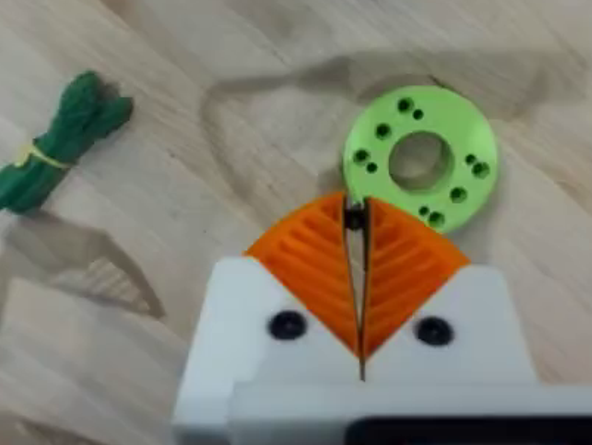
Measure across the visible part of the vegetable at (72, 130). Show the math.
True span ≈ 9.4 cm
Edge pixels: (5, 210), (113, 84)
Apparent span = √((113 − 5)² + (210 − 84)²) = 166 px
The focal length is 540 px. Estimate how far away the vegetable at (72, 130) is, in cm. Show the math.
Depth = focal length × true span ÷ apparent span = 540 × 9.4 ÷ 166 = 30.6 cm
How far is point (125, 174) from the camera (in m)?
0.328
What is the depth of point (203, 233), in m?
0.335
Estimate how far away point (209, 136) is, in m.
0.324
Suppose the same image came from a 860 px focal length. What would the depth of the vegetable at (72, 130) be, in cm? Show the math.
Depth = focal length × true span ÷ apparent span = 860 × 9.4 ÷ 166 = 48.7 cm
